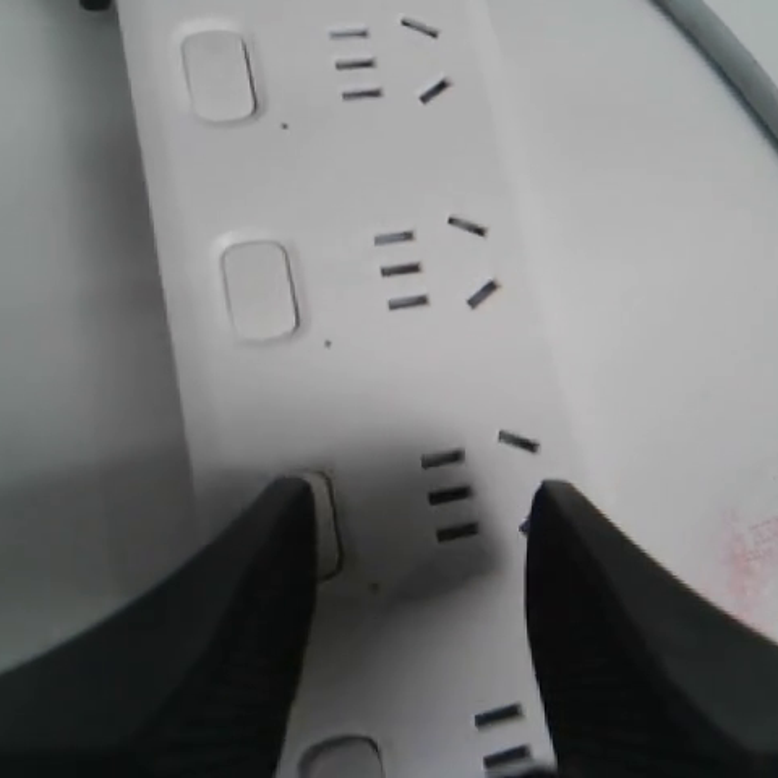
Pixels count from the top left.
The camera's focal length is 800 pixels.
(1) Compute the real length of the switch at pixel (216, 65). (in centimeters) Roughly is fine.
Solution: ~2cm
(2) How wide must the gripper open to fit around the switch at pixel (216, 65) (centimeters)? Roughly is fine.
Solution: ~1cm
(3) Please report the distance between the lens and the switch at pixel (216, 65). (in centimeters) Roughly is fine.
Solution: ~14cm
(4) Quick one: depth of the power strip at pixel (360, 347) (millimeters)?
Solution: ~138mm
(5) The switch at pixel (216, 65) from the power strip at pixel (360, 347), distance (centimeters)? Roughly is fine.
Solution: ~6cm
